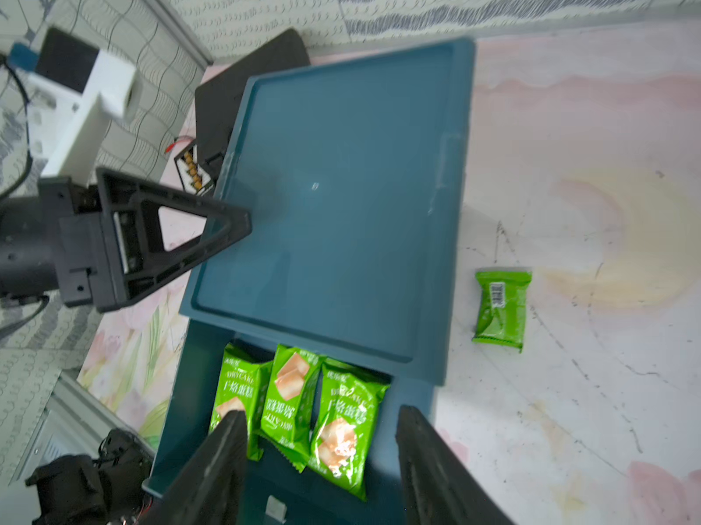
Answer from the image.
What's the approach distance from the fingertips to the green cookie packet at (502,320) (mm)? Digits only. Answer: 193
What's the horizontal offset of the green cookie packet at (502,320) from the tool tip in this view (mm)? Digits only. Count right as positive. Answer: 195
